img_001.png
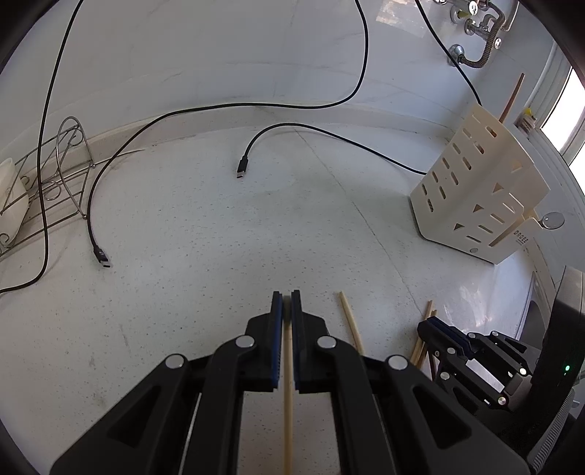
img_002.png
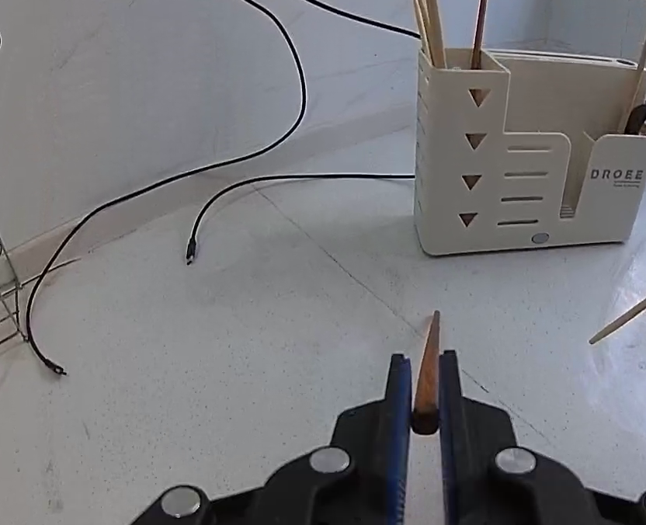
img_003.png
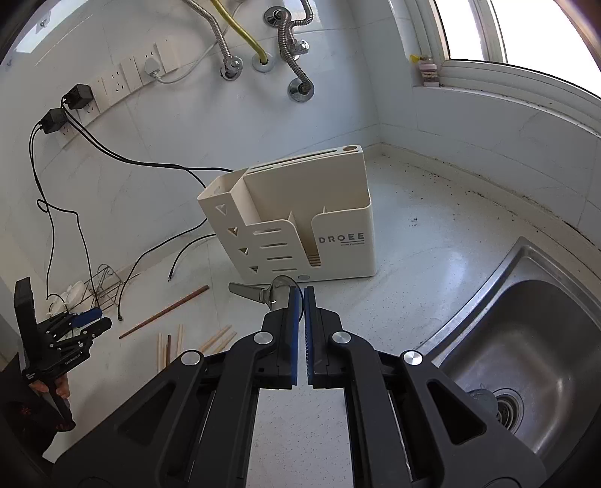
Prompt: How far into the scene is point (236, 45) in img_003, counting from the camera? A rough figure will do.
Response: 14 in

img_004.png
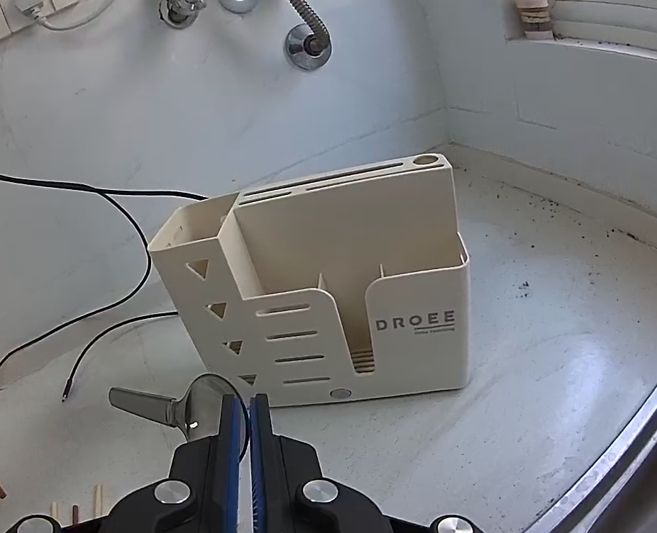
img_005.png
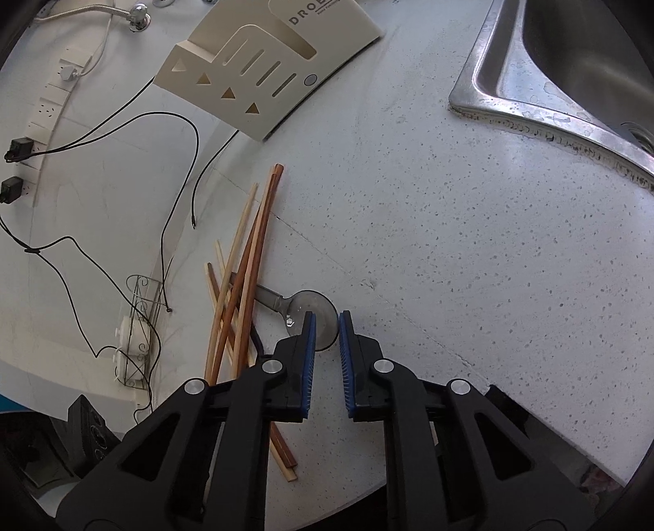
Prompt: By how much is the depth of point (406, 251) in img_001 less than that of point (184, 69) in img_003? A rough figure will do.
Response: 5 in

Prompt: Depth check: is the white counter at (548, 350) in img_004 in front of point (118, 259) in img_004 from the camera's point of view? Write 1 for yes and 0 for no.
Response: 1

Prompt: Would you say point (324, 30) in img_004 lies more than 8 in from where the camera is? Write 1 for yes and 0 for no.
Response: 1

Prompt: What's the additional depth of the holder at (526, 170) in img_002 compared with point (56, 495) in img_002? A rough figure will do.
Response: 3 in

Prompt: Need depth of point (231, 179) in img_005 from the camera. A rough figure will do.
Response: 13 in

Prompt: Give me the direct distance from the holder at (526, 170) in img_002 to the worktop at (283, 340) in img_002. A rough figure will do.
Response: 9 in

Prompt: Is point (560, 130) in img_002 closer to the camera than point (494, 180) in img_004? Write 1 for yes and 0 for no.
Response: 1

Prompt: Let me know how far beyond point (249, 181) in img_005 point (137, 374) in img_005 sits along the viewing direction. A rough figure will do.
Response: 7 in

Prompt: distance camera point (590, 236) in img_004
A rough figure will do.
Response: 18 in

